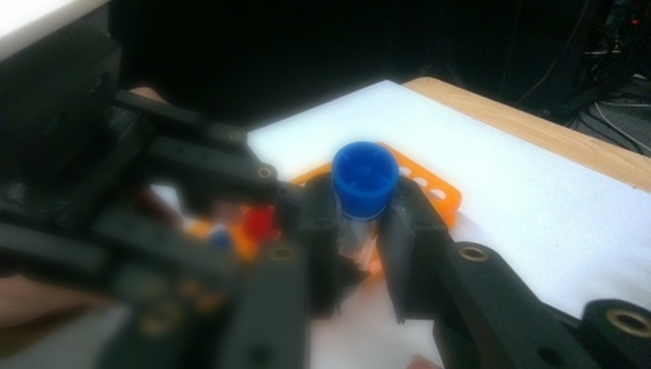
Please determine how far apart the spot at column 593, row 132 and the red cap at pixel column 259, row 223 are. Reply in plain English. Around 174.7 cm, point to point.
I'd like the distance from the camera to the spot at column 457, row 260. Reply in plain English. 6.1 cm.
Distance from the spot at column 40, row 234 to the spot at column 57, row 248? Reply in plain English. About 0.7 cm, straight-line.
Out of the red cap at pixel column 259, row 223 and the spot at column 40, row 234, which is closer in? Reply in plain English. The closer one is the spot at column 40, row 234.
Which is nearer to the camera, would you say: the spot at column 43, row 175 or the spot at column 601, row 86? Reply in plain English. The spot at column 43, row 175.
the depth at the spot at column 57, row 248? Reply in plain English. Its depth is about 9.3 cm.
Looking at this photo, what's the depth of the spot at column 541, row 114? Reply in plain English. I'd say 148.1 cm.
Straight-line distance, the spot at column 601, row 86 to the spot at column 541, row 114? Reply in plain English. roughly 36.2 cm
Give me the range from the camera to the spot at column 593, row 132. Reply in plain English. The spot at column 593, row 132 sits about 143.7 cm away.
